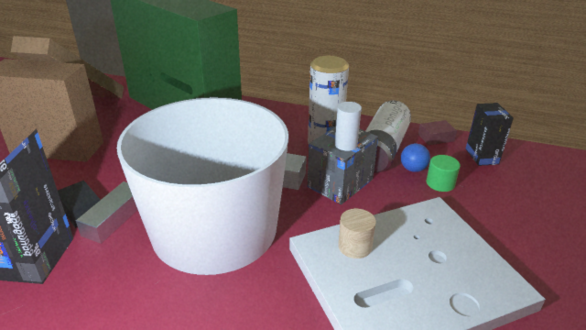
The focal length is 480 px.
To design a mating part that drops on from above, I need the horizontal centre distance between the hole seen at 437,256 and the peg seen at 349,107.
16.9 centimetres

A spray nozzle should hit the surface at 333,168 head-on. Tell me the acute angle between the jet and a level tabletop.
0 degrees

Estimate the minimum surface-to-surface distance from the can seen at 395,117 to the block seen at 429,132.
1.5 centimetres

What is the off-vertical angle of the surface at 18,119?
0 degrees

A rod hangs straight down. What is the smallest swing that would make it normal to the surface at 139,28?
90 degrees

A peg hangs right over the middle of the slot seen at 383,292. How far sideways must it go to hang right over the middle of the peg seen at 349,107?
19.4 centimetres

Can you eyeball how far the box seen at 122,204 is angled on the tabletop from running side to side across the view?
66 degrees

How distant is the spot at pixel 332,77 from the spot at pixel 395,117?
12.2 centimetres

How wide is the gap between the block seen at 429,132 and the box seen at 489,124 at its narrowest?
2.4 centimetres

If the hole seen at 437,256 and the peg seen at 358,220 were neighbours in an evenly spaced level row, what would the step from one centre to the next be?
8.9 centimetres

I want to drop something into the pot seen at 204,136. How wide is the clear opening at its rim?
16.9 centimetres

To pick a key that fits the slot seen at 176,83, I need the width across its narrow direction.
1.5 centimetres

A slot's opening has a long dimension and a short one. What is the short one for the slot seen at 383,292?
2.0 centimetres

